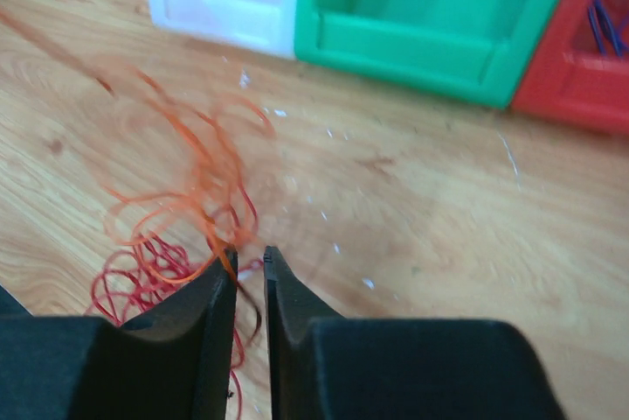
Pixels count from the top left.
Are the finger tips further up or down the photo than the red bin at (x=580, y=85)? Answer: The finger tips are further down in the photo.
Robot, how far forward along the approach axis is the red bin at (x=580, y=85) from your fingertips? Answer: 6.6 cm more.
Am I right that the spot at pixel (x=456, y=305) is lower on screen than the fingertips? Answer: Yes.
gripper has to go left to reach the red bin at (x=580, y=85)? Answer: no
